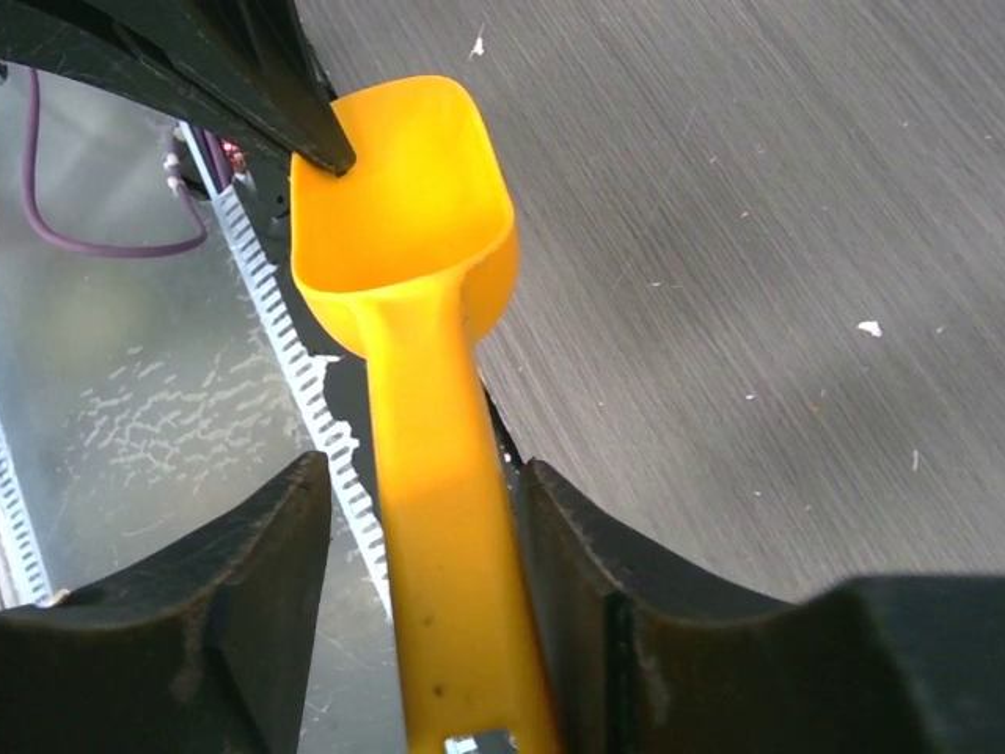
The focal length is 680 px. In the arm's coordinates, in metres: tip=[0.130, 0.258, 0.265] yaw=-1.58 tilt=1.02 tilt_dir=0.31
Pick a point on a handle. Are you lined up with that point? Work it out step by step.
Handle: pixel (446, 519)
Spot straight below the gripper: (422, 467)
Offset right in the picture ≈ 0.017 m
Offset up in the picture ≈ -0.008 m
Picture right, in the arm's axes = (cos(yaw), sin(yaw)) = (cos(-1.58), sin(-1.58)) = (-0.009, -1.000)
Picture up, in the arm's axes = (-sin(yaw), cos(yaw)) = (1.000, -0.009)
Move = offset right · picture right + offset up · picture up = 0.017 · (-0.009, -1.000) + (-0.008) · (1.000, -0.009) = (-0.008, -0.017) m
New position = tip + move = (0.130, 0.258) + (-0.008, -0.017) = (0.122, 0.241) m
Distance to move = √((-0.008)² + (-0.017)²) = 0.019 m
Lined up (within 0.02 m)? 0.019 < 0.02, so yes
